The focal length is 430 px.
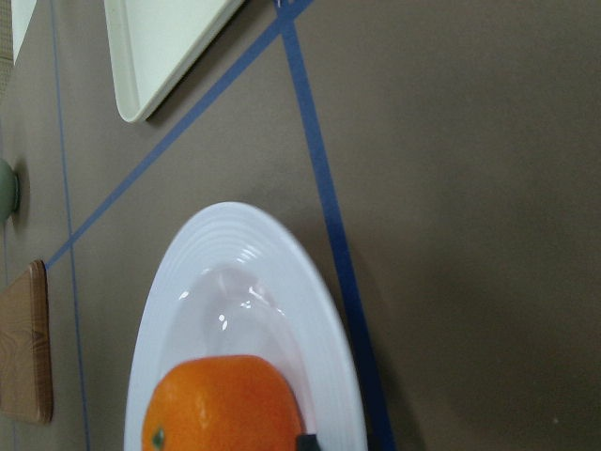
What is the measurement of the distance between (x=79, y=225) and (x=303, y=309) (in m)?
0.411

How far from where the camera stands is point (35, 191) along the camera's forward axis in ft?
2.110

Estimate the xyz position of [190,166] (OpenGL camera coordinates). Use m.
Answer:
(-0.078, 0.040, -0.305)

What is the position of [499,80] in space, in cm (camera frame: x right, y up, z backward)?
(6.8, 4.9, -14.9)

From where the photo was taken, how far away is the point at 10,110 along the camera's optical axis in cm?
78.1

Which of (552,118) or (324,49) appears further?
(324,49)

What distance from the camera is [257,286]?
0.204m

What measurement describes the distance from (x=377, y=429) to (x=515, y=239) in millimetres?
99

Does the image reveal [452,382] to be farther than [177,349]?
No

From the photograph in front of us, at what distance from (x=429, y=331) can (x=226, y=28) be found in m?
0.217

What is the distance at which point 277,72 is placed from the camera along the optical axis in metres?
0.236

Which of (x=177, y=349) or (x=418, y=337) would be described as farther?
(x=177, y=349)

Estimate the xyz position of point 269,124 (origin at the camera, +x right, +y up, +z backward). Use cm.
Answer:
(-1.8, 5.5, -24.1)

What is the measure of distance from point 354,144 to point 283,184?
52mm

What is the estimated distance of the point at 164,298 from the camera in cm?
26.1

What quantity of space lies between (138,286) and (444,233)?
11.26 inches

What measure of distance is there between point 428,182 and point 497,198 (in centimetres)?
2.7

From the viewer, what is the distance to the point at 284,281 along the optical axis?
177 millimetres

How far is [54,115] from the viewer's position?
1.860 feet

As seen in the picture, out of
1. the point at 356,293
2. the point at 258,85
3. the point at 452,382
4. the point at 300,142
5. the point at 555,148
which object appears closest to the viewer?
the point at 555,148

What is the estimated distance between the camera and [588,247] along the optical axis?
0.129 meters

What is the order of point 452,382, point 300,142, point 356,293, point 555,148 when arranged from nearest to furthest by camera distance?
1. point 555,148
2. point 452,382
3. point 356,293
4. point 300,142

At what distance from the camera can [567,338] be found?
13.3 cm
